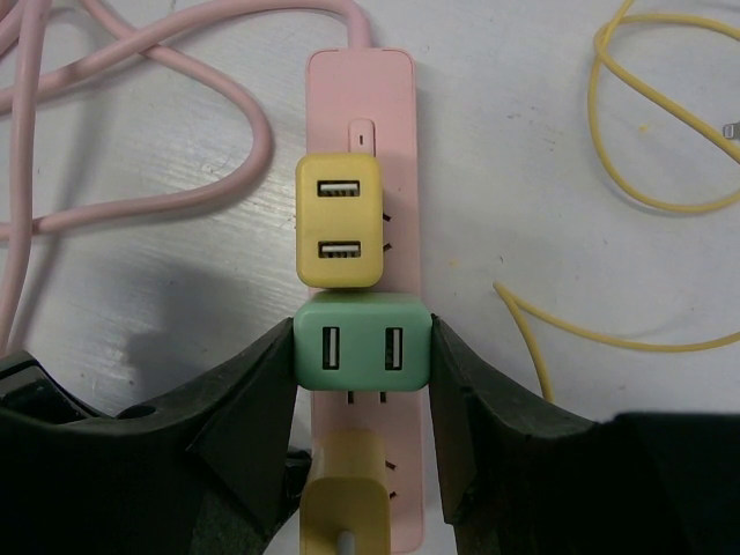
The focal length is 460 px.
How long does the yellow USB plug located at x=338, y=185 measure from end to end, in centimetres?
Roughly 3.6 cm

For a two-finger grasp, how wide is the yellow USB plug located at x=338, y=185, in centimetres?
Roughly 2.3 cm

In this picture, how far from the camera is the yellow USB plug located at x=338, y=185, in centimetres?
Roughly 12.4 cm

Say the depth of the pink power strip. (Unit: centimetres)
Roughly 17.2 cm

